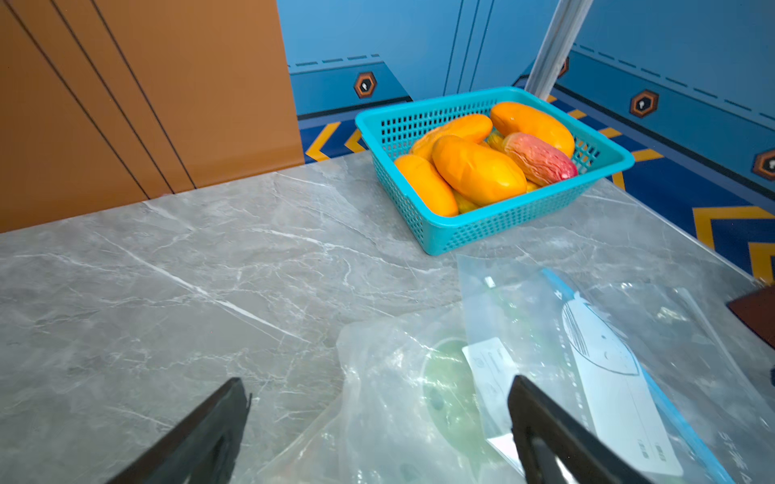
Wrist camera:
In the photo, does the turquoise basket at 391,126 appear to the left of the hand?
no
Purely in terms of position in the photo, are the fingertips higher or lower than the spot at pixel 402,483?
The fingertips are higher in the photo.
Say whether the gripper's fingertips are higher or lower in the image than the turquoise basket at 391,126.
In the image, the gripper's fingertips appear lower than the turquoise basket at 391,126.
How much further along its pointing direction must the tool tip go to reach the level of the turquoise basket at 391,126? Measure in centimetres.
Looks like 44 cm.
